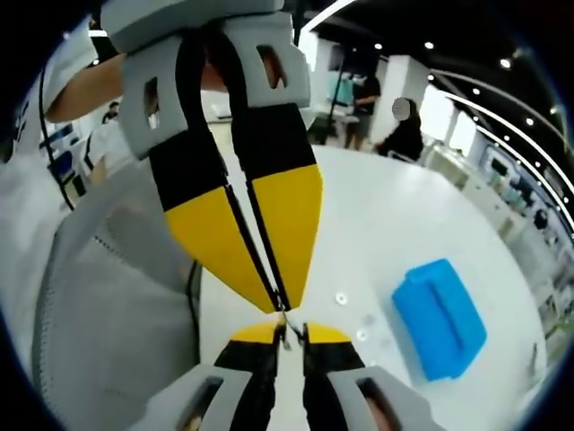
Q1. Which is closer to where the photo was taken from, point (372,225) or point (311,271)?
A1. point (311,271)

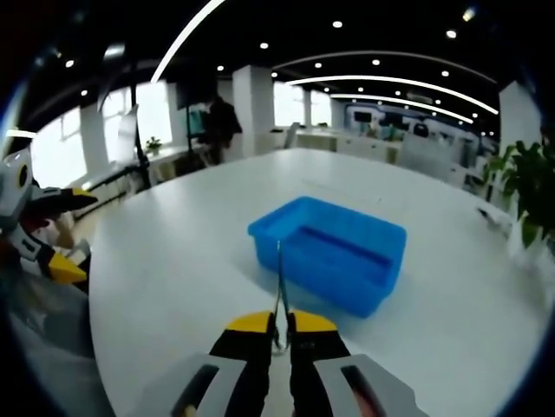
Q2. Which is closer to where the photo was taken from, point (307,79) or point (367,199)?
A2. point (367,199)

